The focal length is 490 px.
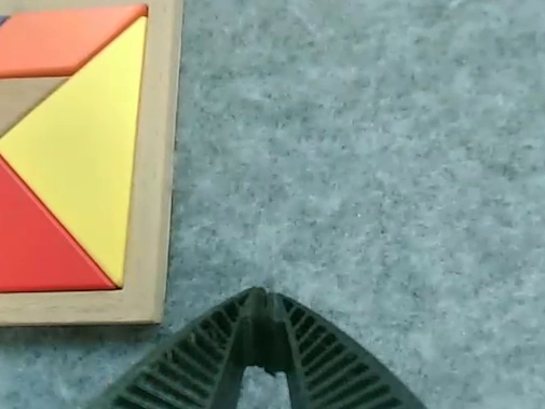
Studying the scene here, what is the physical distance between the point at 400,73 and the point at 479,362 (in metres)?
0.094

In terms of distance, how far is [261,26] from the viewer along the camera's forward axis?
0.177 m

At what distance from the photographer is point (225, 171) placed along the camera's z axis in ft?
0.534

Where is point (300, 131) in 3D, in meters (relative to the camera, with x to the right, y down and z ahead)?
(0.009, -0.025, 0.163)

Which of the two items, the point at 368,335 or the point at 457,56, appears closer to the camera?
the point at 368,335

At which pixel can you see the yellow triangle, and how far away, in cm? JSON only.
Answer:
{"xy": [80, 146], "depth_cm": 16.3}

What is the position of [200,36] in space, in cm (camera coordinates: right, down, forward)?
(-2.6, -6.1, 18.0)

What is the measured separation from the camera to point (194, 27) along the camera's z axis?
18.1 centimetres

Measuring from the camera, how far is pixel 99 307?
148 mm

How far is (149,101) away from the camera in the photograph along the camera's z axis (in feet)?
0.544

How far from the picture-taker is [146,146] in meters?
0.161

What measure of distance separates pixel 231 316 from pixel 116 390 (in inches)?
1.40

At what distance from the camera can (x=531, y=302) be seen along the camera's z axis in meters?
0.138

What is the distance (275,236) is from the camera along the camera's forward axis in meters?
0.154

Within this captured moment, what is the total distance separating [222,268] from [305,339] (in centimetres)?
5.4

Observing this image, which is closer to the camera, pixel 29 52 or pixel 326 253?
pixel 326 253

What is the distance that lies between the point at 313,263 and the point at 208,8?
0.338 ft
